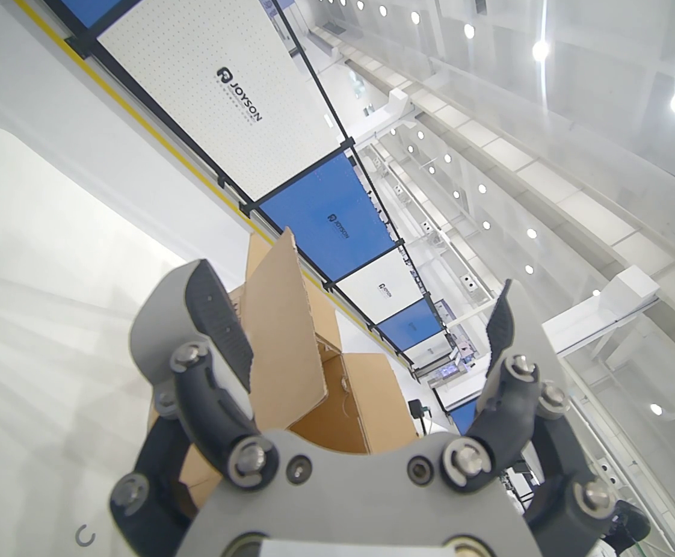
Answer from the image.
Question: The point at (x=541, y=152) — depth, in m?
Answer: 7.538 m.

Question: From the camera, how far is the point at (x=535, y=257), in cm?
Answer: 807.7 cm.

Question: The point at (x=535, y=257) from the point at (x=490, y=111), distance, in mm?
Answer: 4685 mm.

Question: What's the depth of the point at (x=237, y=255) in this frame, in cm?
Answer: 224.4 cm.

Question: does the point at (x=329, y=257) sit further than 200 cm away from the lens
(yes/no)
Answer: Yes.

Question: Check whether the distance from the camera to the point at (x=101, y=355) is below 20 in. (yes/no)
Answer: Yes.

